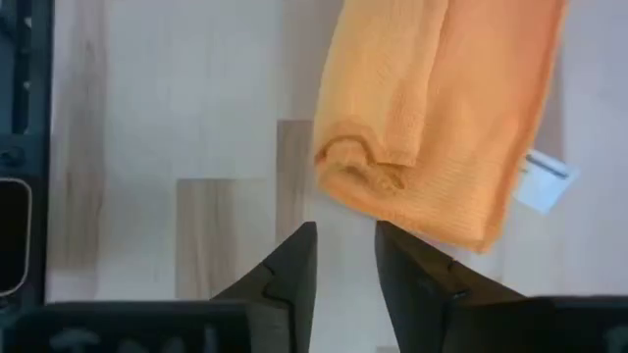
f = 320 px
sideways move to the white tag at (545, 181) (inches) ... right 4
